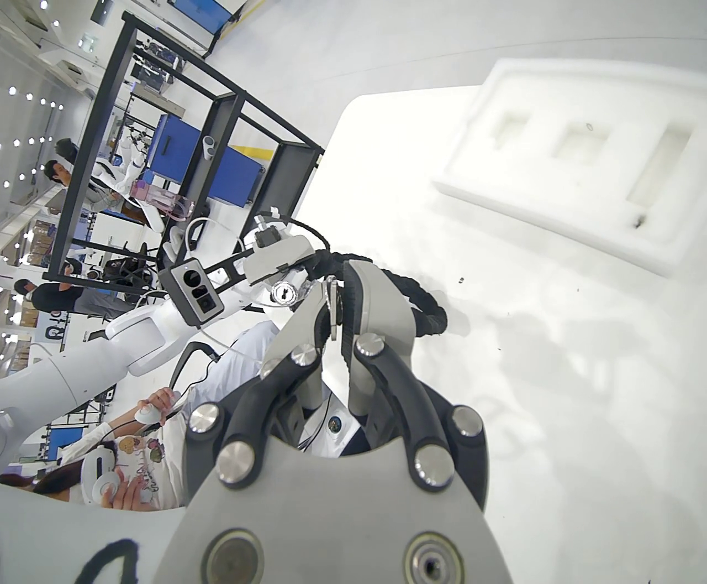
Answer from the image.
<question>In this picture, how far from the camera is the flat silver key at (332, 312) in inches? Answer in JSON.</question>
<answer>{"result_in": 4.5}</answer>
<question>Measure the straight-line distance from point (534, 102) to the flat silver key at (332, 312). (Unit: inches) Answer in JSON.</question>
<answer>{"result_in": 17.0}</answer>
<question>From the camera's point of view, is point (290, 151) more than 91 inches away? Answer in JSON.</question>
<answer>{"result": false}</answer>
<question>If I'm looking through this camera, how far away is point (534, 102) in inches? Answer in JSON.</question>
<answer>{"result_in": 13.2}</answer>
<question>Which one's further back, point (70, 99) or point (215, 292)? Answer in JSON.</question>
<answer>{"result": "point (70, 99)"}</answer>
